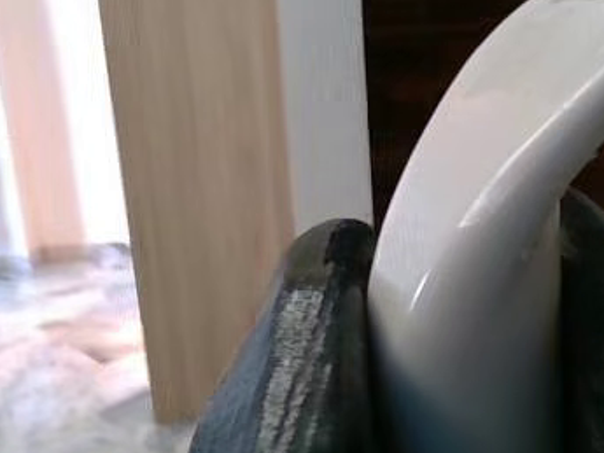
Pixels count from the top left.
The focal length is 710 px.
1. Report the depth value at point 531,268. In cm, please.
6.0
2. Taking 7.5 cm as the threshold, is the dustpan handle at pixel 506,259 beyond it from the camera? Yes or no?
No.
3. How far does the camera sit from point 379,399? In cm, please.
6.7
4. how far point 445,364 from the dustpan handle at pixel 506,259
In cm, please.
1.1
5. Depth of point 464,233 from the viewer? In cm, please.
5.9
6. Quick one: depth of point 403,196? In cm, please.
7.3
